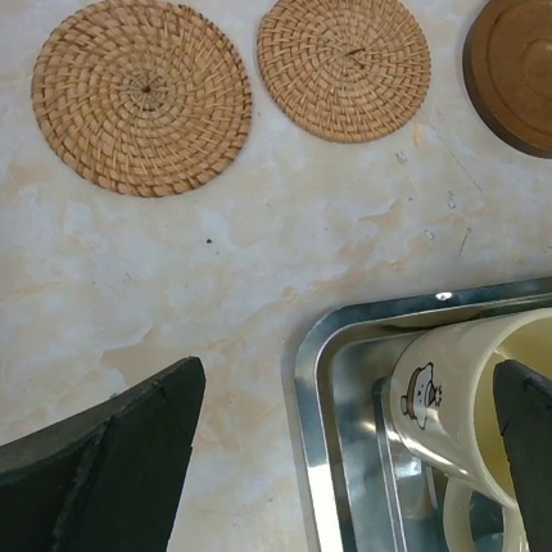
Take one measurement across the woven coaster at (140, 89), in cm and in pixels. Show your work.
Actual size ≈ 10.7 cm
Edges: (32, 98), (250, 98)
Apparent size = 250 - 32 = 218 px
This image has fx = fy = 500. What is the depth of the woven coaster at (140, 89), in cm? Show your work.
Depth = focal length × actual size / apparent size = 500 × 10.7 / 218 = 24.5 cm
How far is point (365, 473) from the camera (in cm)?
26.3
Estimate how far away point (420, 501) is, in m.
0.27
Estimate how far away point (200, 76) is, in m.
0.26
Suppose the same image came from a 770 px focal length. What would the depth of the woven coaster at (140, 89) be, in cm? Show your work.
Depth = focal length × actual size / apparent size = 770 × 10.7 / 218 = 37.8 cm
